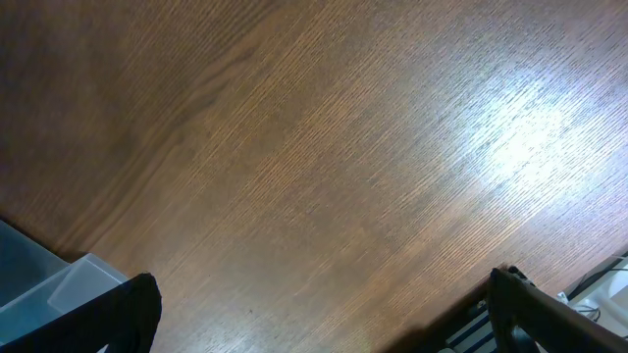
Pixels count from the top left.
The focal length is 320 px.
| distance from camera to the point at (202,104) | 27 cm. |
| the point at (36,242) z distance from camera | 31 cm. |
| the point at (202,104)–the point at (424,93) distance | 19 cm. |
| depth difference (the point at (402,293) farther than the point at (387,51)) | 7 cm. |
